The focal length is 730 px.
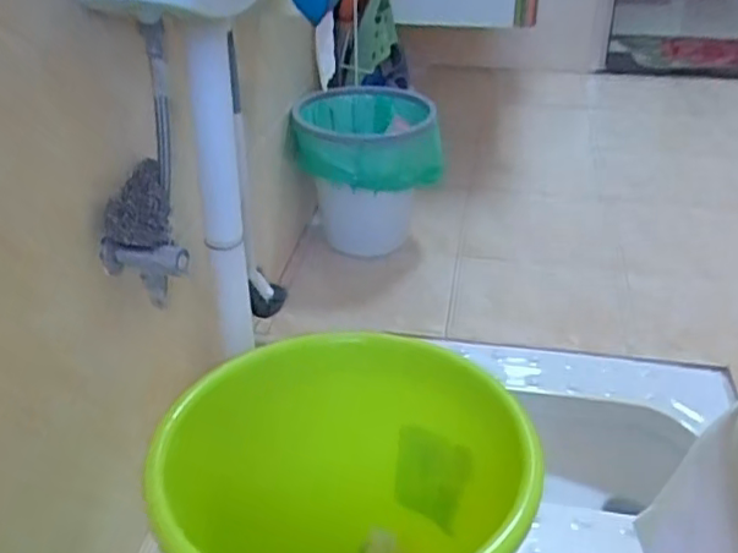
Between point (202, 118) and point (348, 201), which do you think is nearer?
point (202, 118)

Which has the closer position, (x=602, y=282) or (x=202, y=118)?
(x=202, y=118)

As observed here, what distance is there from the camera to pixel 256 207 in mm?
1358

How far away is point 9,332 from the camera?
58.5cm

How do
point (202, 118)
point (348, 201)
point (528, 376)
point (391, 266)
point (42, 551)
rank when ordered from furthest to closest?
point (391, 266), point (348, 201), point (528, 376), point (202, 118), point (42, 551)

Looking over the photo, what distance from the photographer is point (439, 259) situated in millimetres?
1390

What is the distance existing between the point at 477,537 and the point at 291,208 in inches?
28.91

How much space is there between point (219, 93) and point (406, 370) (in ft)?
1.21

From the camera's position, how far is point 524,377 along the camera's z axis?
1.15 m

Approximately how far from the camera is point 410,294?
148.1 cm

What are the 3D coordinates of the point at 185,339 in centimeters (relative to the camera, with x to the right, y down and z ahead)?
(-23.6, 8.1, 94.4)

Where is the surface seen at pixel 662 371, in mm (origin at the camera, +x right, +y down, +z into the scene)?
(474, 153, 1186)

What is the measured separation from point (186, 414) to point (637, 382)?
779 millimetres

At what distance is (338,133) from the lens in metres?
1.25

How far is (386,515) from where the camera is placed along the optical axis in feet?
2.58

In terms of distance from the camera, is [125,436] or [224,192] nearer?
[125,436]

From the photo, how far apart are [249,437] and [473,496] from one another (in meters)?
0.25

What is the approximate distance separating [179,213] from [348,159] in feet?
1.34

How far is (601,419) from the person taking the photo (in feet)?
3.56

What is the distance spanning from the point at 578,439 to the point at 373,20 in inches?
32.97

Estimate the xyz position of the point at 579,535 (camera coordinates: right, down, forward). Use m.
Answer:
(0.257, 0.317, 0.899)

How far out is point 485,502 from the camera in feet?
2.54

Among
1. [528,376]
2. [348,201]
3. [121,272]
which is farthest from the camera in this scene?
[348,201]
